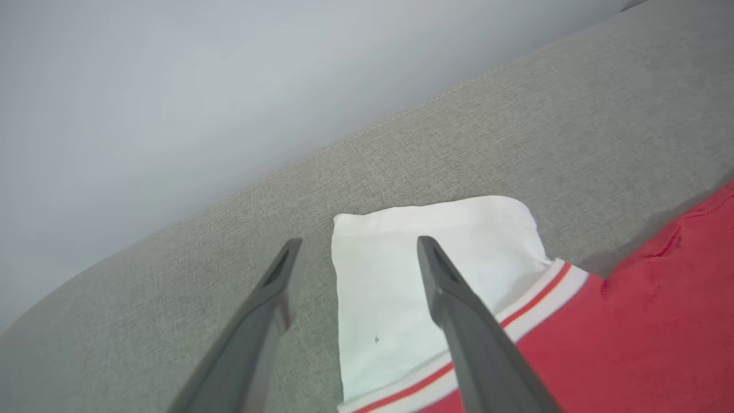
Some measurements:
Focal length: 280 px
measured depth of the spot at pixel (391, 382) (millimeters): 166
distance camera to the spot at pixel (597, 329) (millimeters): 162
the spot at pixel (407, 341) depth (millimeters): 172
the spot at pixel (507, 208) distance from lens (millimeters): 193
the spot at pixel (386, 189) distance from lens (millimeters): 222
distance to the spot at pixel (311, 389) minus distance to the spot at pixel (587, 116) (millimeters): -45
